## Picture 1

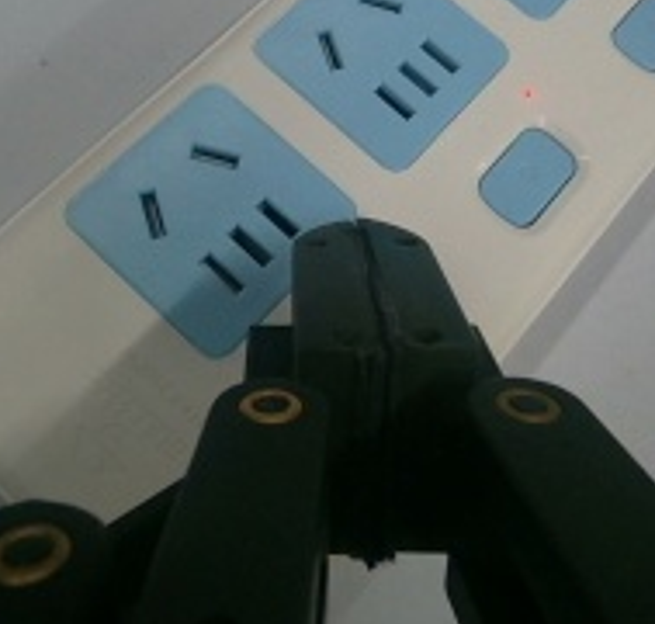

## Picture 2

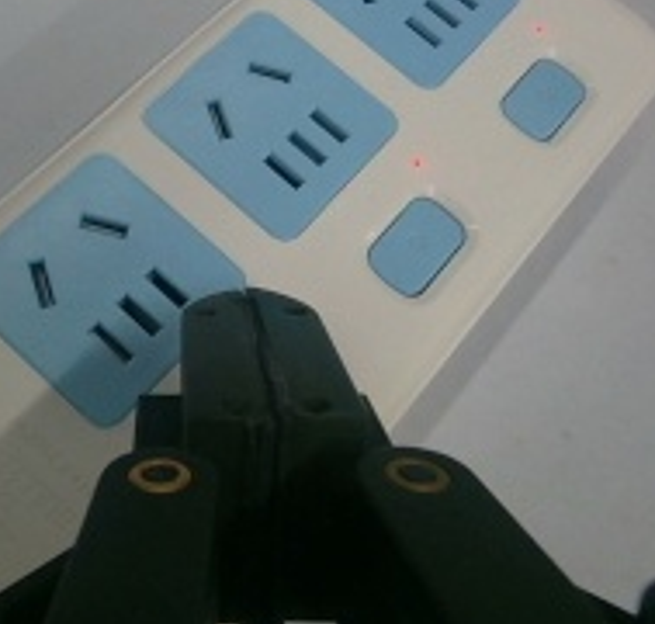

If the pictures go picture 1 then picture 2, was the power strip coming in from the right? yes
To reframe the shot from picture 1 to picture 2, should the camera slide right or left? right
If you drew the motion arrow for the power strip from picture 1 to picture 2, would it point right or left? left
